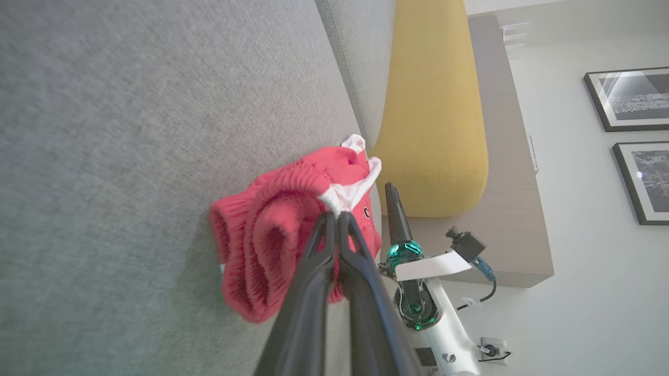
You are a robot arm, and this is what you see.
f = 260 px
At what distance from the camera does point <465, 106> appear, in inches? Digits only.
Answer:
32.9
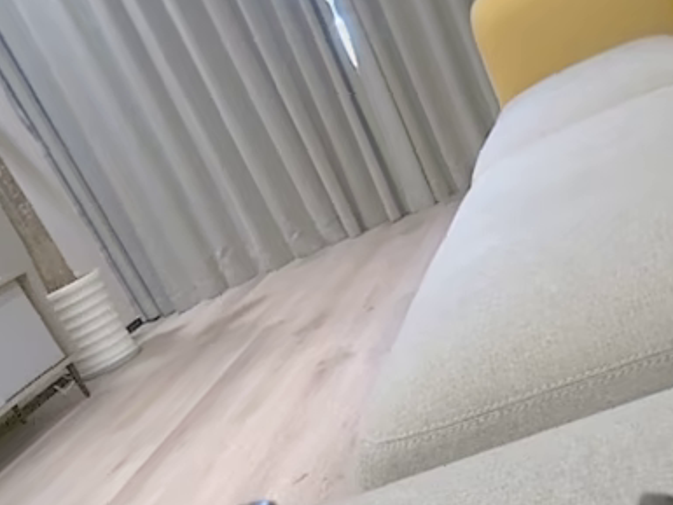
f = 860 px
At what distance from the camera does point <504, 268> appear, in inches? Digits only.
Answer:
32.5
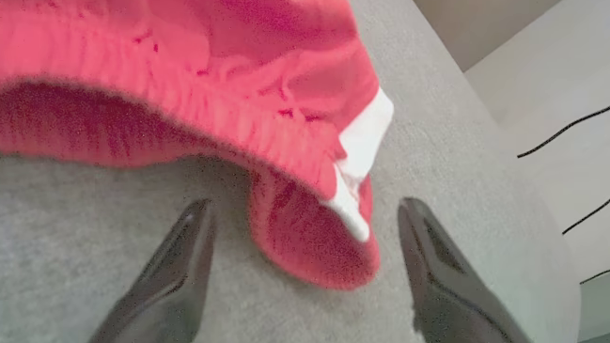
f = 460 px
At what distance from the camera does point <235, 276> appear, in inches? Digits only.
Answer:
5.1
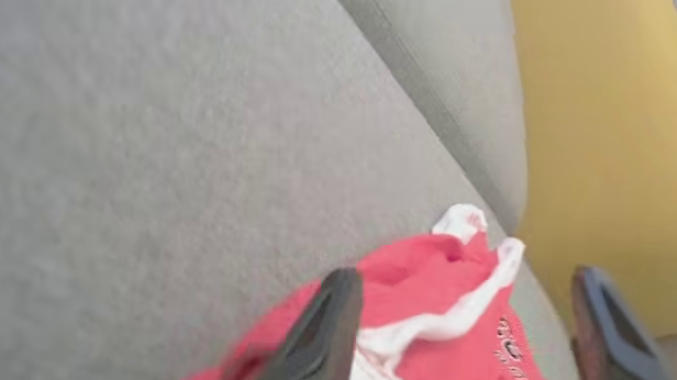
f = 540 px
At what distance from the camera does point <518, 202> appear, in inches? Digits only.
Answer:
29.7
